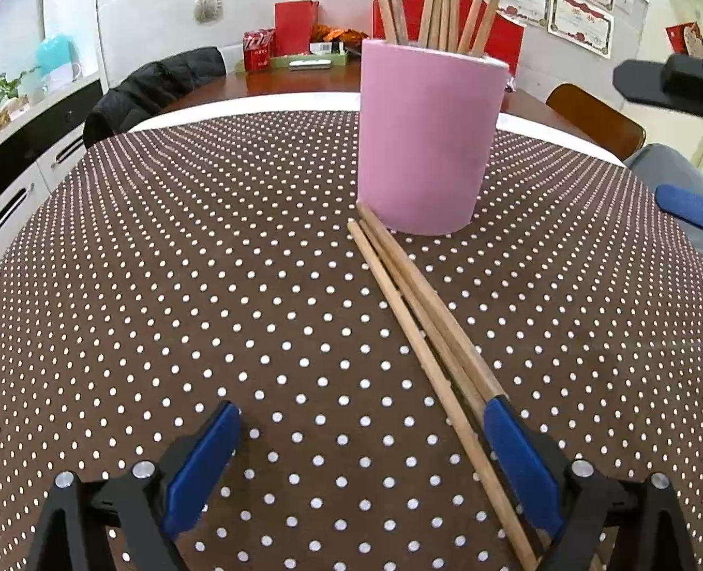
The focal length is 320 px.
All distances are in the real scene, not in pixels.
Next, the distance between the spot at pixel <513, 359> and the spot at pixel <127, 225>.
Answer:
My estimate is 0.273 metres.
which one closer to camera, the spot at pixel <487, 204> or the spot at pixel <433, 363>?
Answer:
That's the spot at pixel <433, 363>.
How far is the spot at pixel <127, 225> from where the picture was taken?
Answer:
0.202 metres.
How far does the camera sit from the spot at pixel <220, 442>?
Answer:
Its depth is about 0.090 metres.
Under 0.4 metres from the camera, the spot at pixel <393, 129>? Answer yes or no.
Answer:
yes
